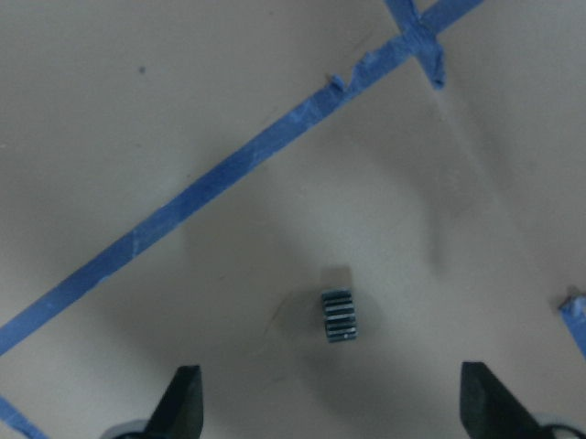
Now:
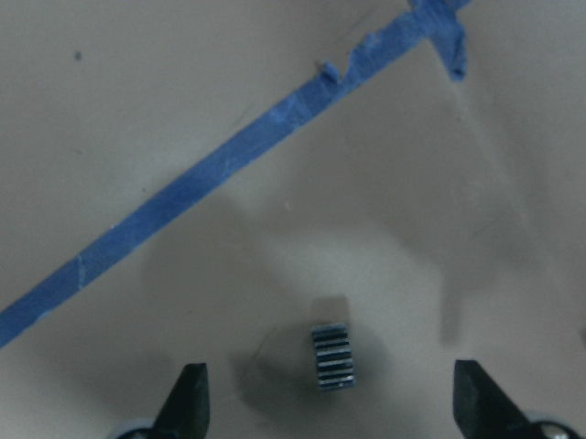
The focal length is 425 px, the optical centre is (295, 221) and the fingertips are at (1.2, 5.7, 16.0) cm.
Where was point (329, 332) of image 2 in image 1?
[336, 293]
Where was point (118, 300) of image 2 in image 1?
[164, 267]
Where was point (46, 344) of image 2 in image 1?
[104, 304]
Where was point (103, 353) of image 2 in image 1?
[151, 314]
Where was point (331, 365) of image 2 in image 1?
[338, 318]
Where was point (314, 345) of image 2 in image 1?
[324, 303]
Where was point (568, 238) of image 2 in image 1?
[534, 218]
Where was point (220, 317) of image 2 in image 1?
[246, 283]
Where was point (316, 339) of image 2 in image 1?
[325, 299]
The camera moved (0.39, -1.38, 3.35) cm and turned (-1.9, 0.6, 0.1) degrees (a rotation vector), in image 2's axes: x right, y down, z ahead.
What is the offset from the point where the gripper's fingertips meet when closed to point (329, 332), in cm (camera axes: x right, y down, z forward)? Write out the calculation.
In image 1: (336, 293)
Lens distortion: small
Corrected for the turn = (336, 293) rotated by (1.9, -0.6, -0.1) degrees = (331, 278)
Shift in y = 278 - 332 = -54 px
Pixels from centre = 278 - 221 = 57 px
Depth = (focal length × move down - pixels from centre × move ahead) / shift = (425 × (-1.38) - 57 × 3.35) / (-54) = (-586.5 - 190.95) / (-54) = -777.45 / (-54) = 14.4 cm
Right of the camera = (x - centre x) × depth / focal length = (329 - 295) × 14.4 / 425 = 1.2 cm
Down from the camera = (y - centre y) × depth / focal length = (332 - 221) × 14.4 / 425 = 3.8 cm
From the fingertips = (right, down, depth) - fingertips = (1.2, 3.8, 14.4) - (1.2, 5.7, 16.0) = (0.0, -1.9, -1.6) cm
Would the fingertips close on that exact spot? no
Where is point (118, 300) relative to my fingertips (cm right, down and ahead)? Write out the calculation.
In image 1: (164, 267)
Lens distortion: small
Corrected for the turn = (164, 267) rotated by (1.9, -0.6, -0.1) degrees = (160, 253)
Shift in y = 253 - 300 = -47 px
Pixels from centre = 253 - 221 = 32 px
Depth = (focal length × move down - pixels from centre × move ahead) / shift = (425 × (-1.38) - 32 × 3.35) / (-47) = (-586.5 - 107.2) / (-47) = -693.7 / (-47) = 14.8 cm
Right of the camera = (x - centre x) × depth / focal length = (118 - 295) × 14.8 / 425 = -6.2 cm
Down from the camera = (y - centre y) × depth / focal length = (300 - 221) × 14.8 / 425 = 2.8 cm
From the fingertips = (right, down, depth) - fingertips = (-6.2, 2.8, 14.8) - (1.2, 5.7, 16.0) = (-7.4, -2.9, -1.2) cm
Would the fingertips close on that exact spot? no
